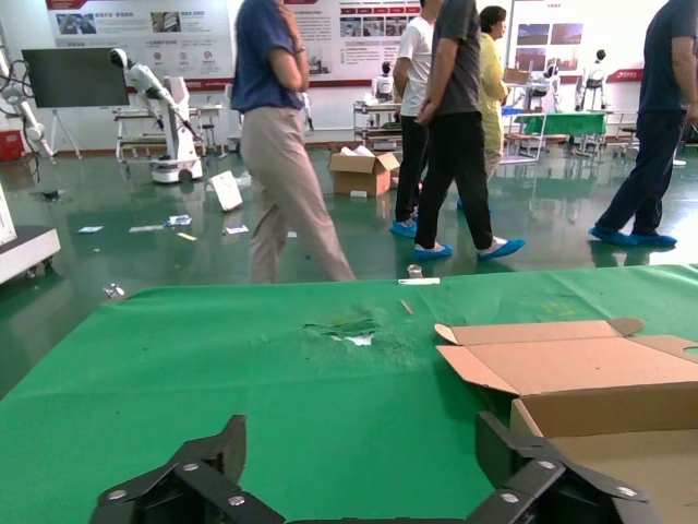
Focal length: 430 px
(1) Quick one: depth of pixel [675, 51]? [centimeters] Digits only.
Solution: 197.1
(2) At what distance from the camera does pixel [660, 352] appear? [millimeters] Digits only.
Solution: 497
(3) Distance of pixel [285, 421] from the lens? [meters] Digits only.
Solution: 0.445
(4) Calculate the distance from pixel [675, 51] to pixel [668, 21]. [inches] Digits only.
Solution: 5.8
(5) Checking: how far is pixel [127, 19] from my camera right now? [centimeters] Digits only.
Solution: 512.1
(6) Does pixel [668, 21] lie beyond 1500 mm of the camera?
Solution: yes
